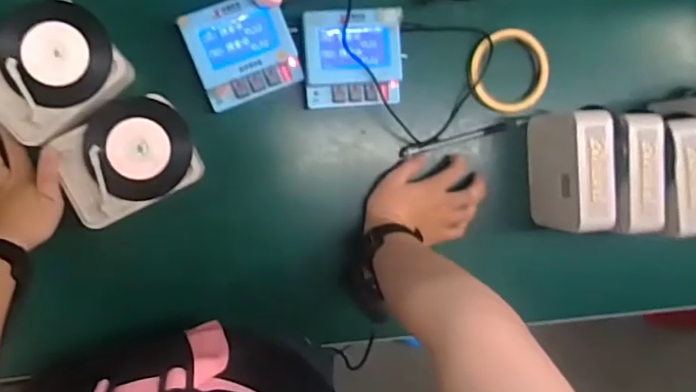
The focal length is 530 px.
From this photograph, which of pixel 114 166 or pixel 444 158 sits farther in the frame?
pixel 444 158

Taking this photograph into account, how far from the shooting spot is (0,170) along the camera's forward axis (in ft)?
1.720

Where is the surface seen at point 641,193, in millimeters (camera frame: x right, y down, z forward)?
(304, -3, 560)

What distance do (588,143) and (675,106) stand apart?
0.140 metres

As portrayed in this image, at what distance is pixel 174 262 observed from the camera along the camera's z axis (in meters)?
0.638

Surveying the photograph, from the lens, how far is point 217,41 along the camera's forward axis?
20.86 inches

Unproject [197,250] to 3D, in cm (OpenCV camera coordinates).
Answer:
(-18.2, 6.5, 64.0)

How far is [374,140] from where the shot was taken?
0.611 metres

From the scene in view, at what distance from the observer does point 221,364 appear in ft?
1.490

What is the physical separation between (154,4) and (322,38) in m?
0.227

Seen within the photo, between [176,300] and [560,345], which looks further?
[560,345]

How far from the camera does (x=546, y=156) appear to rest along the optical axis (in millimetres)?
607

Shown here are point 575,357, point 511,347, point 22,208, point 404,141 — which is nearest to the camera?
point 511,347

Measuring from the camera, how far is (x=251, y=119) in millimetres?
624

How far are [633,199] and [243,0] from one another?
451 millimetres

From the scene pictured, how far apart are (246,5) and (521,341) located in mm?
399

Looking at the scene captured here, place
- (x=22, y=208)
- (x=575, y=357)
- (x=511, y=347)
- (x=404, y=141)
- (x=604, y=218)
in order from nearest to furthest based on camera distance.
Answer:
(x=511, y=347) → (x=22, y=208) → (x=604, y=218) → (x=404, y=141) → (x=575, y=357)

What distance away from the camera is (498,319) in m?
0.374

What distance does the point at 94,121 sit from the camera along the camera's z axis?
19.93 inches

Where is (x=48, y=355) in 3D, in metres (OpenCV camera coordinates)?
(-0.328, 0.174, 0.582)

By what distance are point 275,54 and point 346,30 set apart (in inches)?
3.08

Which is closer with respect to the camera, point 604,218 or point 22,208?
point 22,208

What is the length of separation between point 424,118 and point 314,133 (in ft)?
0.423
